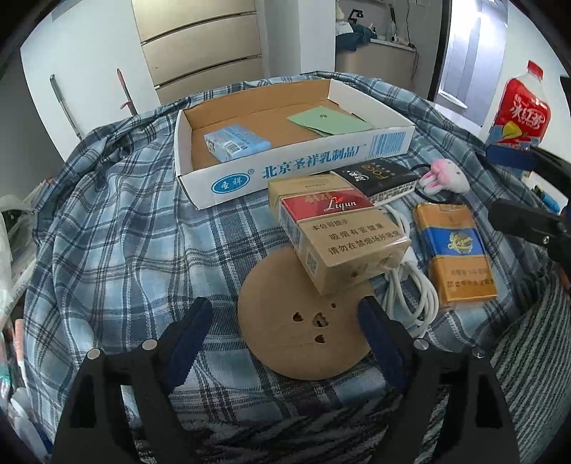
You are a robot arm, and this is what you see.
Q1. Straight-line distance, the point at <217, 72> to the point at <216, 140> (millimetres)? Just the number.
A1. 896

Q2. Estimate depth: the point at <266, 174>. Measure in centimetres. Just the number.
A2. 17.2

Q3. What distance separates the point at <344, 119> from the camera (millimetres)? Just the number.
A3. 248

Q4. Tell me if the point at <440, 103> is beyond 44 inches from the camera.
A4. Yes

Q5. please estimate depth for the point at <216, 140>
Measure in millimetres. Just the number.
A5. 200

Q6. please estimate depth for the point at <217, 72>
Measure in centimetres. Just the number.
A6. 74.9

